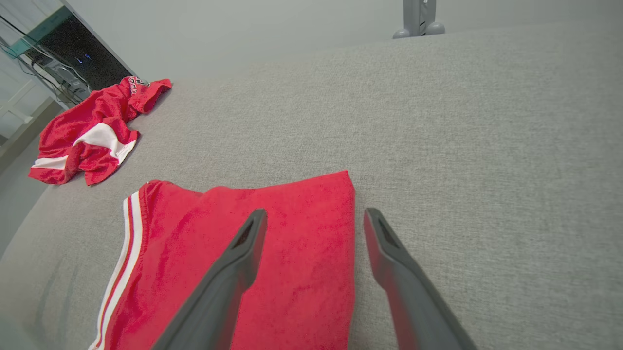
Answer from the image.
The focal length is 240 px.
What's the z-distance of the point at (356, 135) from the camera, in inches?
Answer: Roughly 9.0in.
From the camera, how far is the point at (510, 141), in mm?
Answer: Roughly 177mm.
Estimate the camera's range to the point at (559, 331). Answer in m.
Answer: Looks like 0.118m.
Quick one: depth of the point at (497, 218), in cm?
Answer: Depth: 15.3cm.
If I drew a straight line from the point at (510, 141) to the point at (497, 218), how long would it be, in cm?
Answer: About 6.8cm.
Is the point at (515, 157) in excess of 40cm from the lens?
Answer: no
